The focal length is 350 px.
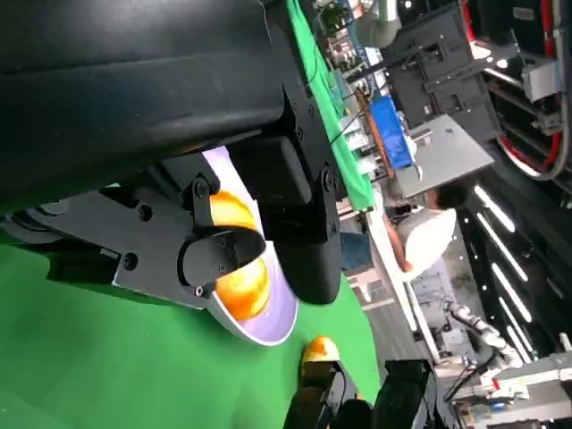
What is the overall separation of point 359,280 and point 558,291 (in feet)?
17.10

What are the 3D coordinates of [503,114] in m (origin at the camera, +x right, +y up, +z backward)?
(3.308, 1.579, -5.419)

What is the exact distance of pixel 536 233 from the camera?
5.18 metres

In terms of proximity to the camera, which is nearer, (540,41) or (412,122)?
(412,122)

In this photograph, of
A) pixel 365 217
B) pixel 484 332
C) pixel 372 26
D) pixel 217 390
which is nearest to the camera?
pixel 217 390

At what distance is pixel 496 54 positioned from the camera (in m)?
2.14

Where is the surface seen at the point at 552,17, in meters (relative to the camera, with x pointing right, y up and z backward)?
(2.856, 2.175, -3.798)

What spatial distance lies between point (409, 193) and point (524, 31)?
189.35 inches

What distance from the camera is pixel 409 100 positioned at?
245.9 cm

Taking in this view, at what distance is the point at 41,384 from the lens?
14.3cm

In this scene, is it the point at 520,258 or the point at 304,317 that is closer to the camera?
the point at 304,317

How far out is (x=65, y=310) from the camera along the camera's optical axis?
164mm

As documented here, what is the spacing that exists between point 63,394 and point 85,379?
0.01 meters

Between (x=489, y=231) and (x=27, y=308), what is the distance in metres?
6.23

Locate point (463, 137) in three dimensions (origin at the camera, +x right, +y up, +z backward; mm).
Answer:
(777, 356, -1576)

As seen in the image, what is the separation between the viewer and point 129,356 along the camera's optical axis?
18.6 cm

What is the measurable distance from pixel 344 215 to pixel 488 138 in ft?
5.46

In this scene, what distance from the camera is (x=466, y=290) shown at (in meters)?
5.53

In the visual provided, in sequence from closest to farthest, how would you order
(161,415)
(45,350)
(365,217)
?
1. (45,350)
2. (161,415)
3. (365,217)

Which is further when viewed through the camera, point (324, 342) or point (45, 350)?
point (324, 342)

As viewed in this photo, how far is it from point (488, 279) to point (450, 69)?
14.096 ft

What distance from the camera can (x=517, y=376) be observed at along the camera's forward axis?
2.25 meters

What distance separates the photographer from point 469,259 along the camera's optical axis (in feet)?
18.27
